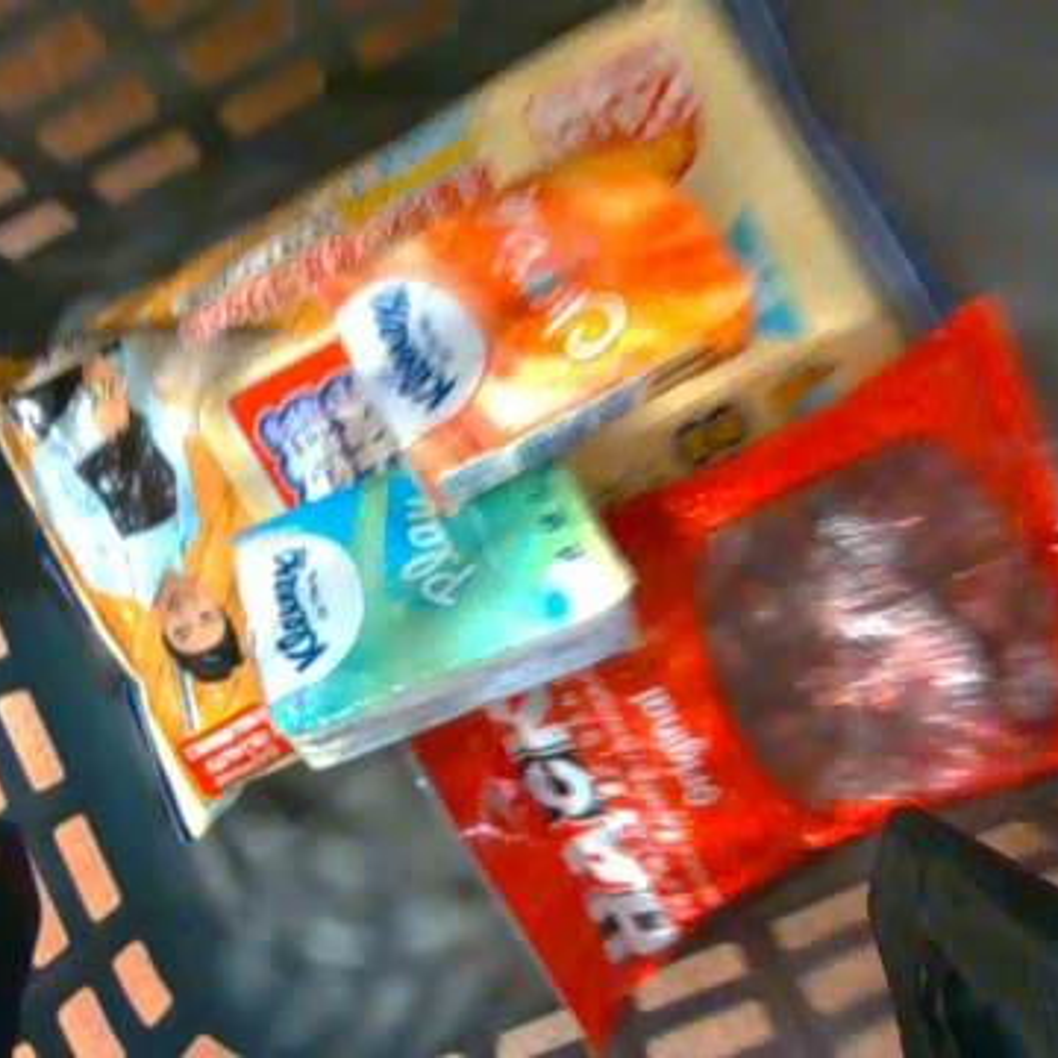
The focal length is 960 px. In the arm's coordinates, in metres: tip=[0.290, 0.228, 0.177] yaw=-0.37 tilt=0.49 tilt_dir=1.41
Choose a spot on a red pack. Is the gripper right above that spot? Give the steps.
Red pack: pixel (886, 662)
Where the gripper would land: (508, 707)
Gap right in the picture ~ 0.083 m
Gap up in the picture ~ 0.007 m
Picture right, in the arm's axes = (cos(yaw), sin(yaw)) = (cos(-0.37), sin(-0.37)) = (0.932, -0.362)
Picture up, in the arm's axes = (-sin(yaw), cos(yaw)) = (0.362, 0.932)
Move = gap right * picture right + gap up * picture up = 0.083 * (0.932, -0.362) + 0.007 * (0.362, 0.932) = (0.080, -0.024) m
New position = tip + move = (0.290, 0.228) + (0.080, -0.024) = (0.370, 0.204) m
Length of the move = sqrt(0.080**2 + (-0.024)**2) = 0.084 m
Lined up (within 0.02 m)? 0.084 >= 0.02, so no
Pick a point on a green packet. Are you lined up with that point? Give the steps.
Green packet: pixel (421, 612)
Where the gripper would land: (508, 707)
Gap right in the picture ~ -0.017 m
Gap up in the picture ~ 0.020 m
Picture right, in the arm's axes = (cos(yaw), sin(yaw)) = (cos(-0.37), sin(-0.37)) = (0.932, -0.362)
Picture up, in the arm's axes = (-sin(yaw), cos(yaw)) = (0.362, 0.932)
Move = gap right * picture right + gap up * picture up = -0.017 * (0.932, -0.362) + 0.020 * (0.362, 0.932) = (-0.009, 0.025) m
New position = tip + move = (0.290, 0.228) + (-0.009, 0.025) = (0.281, 0.253) m
Length of the move = sqrt((-0.009)**2 + 0.025**2) = 0.027 m
Lined up (within 0.02 m)? 0.027 >= 0.02, so no
